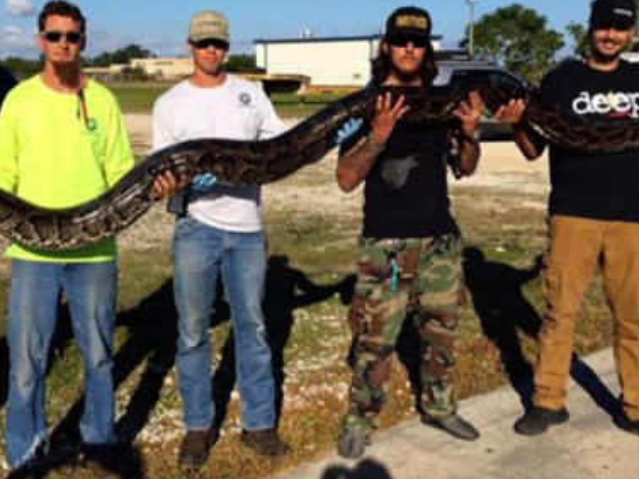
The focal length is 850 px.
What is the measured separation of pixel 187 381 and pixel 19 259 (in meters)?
1.34

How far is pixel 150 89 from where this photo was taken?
78.7m

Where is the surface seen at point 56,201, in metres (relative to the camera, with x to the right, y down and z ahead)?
(-1.49, -0.22, 4.74)

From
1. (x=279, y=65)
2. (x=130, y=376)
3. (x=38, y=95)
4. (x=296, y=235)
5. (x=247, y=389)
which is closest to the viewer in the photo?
(x=38, y=95)

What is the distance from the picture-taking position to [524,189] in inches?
671

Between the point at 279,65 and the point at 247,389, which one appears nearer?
the point at 247,389

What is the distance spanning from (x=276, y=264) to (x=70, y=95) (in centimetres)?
584

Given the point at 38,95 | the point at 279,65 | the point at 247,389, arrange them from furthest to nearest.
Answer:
the point at 279,65 → the point at 247,389 → the point at 38,95

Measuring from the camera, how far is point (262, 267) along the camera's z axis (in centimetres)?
532

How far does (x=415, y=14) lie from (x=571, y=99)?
1.44 meters

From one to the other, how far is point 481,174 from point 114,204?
1500 centimetres

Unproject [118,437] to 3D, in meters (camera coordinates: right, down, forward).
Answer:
(-1.36, 1.34, 5.69)

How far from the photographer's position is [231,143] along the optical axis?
522 centimetres

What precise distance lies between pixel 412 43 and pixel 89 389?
2.84 metres

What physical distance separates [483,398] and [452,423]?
2.70 feet

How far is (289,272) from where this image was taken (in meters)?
9.99

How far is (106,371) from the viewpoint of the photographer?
4.96 metres

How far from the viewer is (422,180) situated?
5421 mm

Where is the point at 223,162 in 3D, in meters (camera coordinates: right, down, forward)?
(-0.59, -0.47, 5.16)

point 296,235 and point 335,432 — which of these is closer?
point 335,432

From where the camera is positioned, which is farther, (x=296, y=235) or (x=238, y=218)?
(x=296, y=235)

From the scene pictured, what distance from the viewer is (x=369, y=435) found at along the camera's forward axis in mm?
5736

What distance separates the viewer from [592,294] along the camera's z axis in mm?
9245
